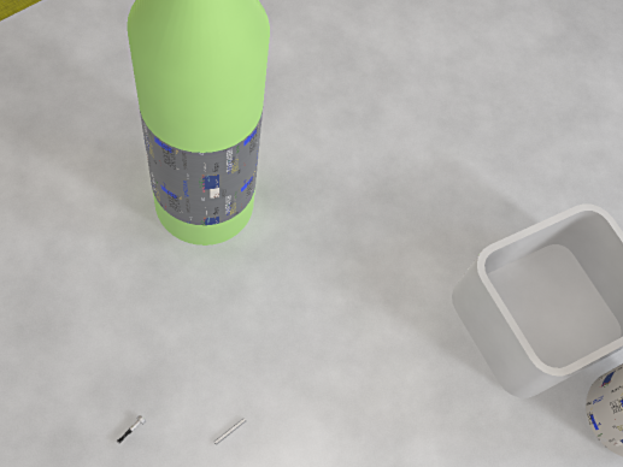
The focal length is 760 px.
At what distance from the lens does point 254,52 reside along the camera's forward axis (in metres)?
0.469

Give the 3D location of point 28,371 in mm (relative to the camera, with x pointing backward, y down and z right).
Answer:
(-606, 110, -225)

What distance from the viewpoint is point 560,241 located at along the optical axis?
0.701 metres

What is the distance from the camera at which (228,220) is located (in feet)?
2.100

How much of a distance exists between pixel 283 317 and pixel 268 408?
8.0 cm

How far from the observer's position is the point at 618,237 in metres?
0.638

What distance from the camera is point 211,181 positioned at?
0.569 m

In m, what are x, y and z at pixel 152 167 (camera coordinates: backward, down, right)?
(-0.589, -0.050, -0.122)

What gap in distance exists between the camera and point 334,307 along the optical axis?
65.9 cm

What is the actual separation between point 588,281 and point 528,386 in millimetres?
138

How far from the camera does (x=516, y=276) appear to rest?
0.688 m

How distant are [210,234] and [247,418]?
15.7cm

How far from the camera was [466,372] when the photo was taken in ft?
2.122
